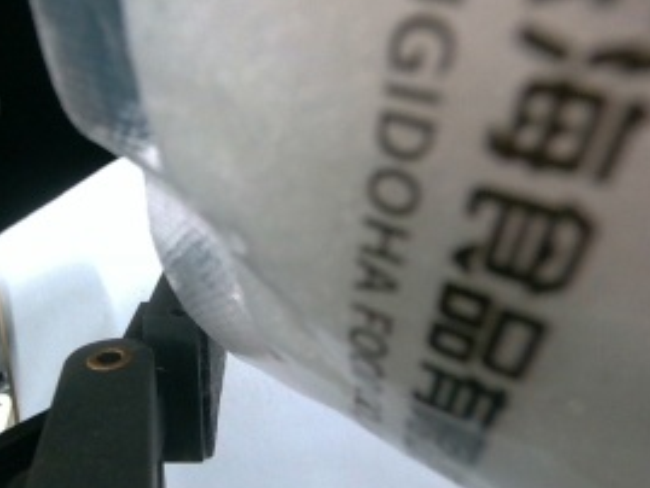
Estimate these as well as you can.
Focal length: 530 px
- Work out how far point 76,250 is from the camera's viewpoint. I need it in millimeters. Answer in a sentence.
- Point 76,250 is at a depth of 341 millimeters.
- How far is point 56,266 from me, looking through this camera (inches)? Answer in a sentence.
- From the lens, point 56,266 is about 13.2 inches away.
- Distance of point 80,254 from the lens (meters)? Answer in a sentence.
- The estimated depth of point 80,254 from the camera is 0.336 meters.
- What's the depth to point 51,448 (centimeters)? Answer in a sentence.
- The distance from the camera to point 51,448 is 6.0 centimeters.
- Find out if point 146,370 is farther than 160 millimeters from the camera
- Nope
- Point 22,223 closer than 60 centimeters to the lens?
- Yep
